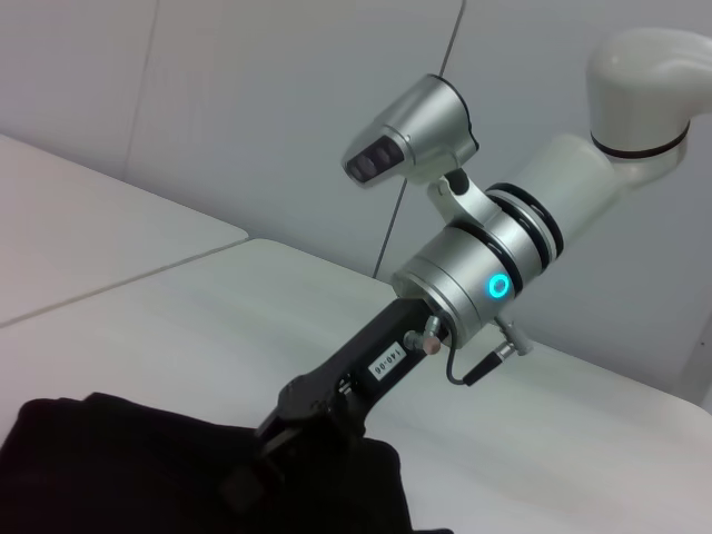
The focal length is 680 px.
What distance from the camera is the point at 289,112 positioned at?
2.861 feet

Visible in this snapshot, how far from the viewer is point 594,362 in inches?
33.09

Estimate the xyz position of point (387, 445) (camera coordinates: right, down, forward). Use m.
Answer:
(0.028, 0.123, 0.479)

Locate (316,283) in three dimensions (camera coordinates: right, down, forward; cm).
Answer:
(-3.8, 1.4, 78.9)

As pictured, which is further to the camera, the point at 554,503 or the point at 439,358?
the point at 439,358

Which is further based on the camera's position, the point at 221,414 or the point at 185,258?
the point at 185,258

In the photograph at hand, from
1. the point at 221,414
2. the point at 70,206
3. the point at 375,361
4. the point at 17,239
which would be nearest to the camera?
the point at 375,361

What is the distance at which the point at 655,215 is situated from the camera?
2.587 ft

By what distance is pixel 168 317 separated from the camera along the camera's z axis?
58.7cm

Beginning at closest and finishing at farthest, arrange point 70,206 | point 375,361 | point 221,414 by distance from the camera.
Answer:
point 375,361 < point 221,414 < point 70,206

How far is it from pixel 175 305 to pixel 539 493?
0.345 metres

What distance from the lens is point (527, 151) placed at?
0.808 meters

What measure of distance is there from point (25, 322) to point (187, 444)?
18.7 centimetres

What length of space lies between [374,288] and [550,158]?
418 mm

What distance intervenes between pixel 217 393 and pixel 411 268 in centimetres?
17.9

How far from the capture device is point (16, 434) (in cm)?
37.8

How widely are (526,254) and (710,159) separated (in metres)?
0.467

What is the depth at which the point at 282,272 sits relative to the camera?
0.791m

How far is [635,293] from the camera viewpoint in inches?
32.05

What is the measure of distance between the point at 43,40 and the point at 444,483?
2.662 feet

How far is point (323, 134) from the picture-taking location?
868 millimetres

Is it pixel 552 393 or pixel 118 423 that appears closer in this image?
pixel 118 423

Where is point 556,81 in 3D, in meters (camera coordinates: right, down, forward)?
(0.238, -0.217, 0.781)
